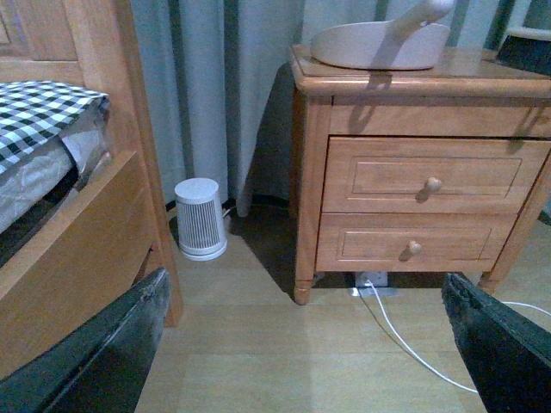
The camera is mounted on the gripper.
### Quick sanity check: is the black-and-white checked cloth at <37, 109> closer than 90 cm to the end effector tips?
yes

